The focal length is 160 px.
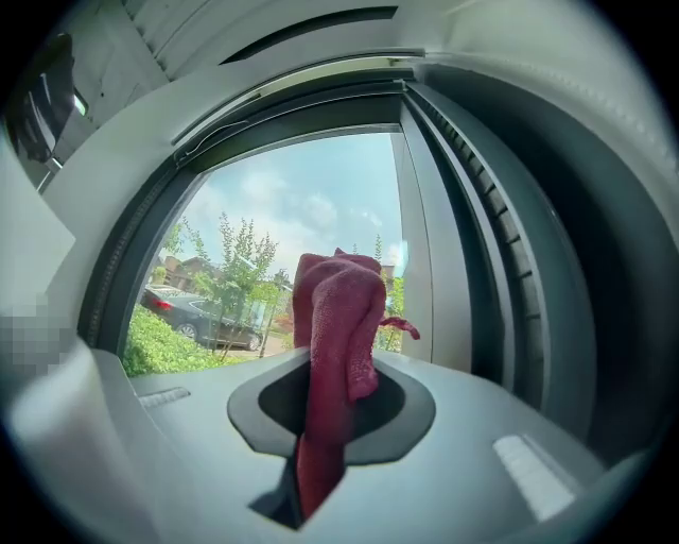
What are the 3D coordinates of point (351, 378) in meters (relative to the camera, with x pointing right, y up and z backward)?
(0.007, -0.056, -0.072)

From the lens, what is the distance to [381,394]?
0.067 metres

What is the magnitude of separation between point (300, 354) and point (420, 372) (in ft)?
0.208

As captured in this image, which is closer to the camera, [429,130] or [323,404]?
[323,404]

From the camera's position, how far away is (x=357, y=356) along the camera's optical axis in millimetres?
76

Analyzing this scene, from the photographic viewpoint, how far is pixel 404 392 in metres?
0.054

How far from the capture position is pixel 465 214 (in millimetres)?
77

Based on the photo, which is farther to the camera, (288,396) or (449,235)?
(449,235)

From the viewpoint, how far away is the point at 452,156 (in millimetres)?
86

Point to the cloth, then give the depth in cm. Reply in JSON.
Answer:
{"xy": [340, 309], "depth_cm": 8.3}

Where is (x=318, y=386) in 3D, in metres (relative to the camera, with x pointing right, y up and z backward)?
(-0.010, -0.061, -0.072)

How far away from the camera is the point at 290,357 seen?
7.9cm

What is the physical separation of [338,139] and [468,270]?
39.5 centimetres

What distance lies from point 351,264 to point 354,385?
6.9 cm

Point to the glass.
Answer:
(308, 202)

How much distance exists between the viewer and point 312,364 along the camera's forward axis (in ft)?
0.255

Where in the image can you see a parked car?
[202, 313]

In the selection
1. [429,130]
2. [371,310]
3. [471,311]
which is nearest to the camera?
[471,311]

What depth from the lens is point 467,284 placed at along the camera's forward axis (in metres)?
0.068
